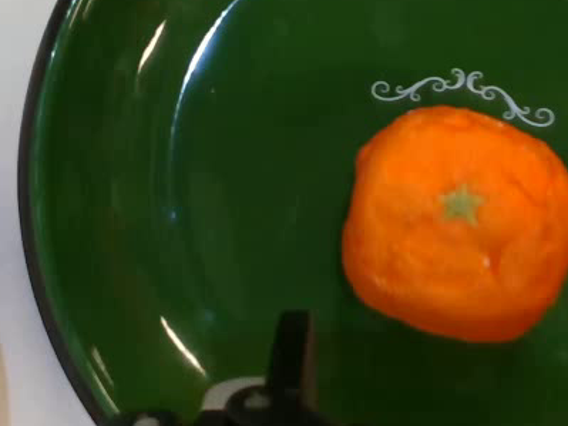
the spot at pixel column 4, row 97 depth (inches) ... 11
the spot at pixel column 79, row 361 depth from viewpoint (inches) ... 9
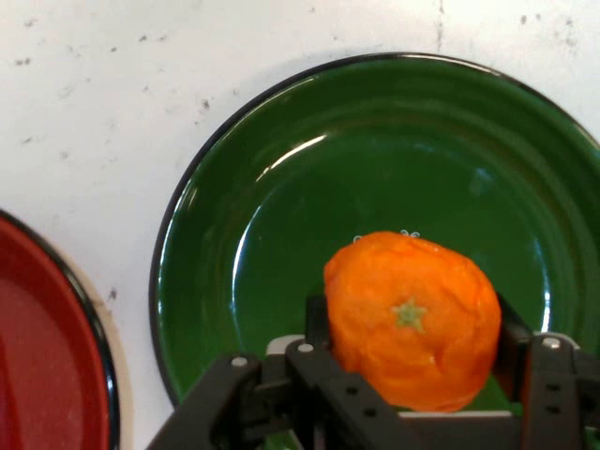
the spot at pixel column 496, row 158 depth (inches) ... 11
the spot at pixel column 82, row 30 depth from viewpoint (inches) ... 13
